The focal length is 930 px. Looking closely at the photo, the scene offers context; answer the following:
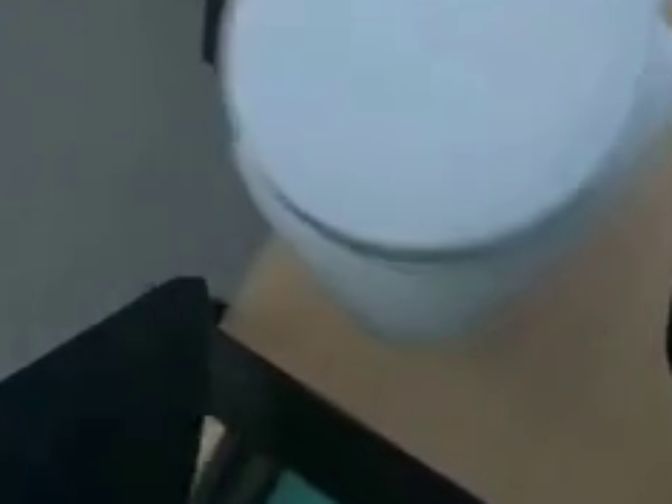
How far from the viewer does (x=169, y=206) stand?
129.8 centimetres

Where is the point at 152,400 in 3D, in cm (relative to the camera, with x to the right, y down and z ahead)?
(-1.7, 1.3, 8.7)

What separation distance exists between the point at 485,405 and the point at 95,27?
1.309m

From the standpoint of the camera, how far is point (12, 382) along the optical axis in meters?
0.081

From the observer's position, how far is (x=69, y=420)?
7.2 centimetres

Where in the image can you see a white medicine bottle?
(442, 81)

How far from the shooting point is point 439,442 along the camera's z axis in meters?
0.158

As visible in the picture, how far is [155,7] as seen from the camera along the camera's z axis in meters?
1.333

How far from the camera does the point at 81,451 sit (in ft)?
0.238

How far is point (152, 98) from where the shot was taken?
132.2 centimetres

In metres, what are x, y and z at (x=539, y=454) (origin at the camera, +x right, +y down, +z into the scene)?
(0.033, 0.033, 0.154)

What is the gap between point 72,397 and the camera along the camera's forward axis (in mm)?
76

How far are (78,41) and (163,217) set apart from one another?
1.010ft

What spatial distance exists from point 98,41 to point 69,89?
0.083 metres
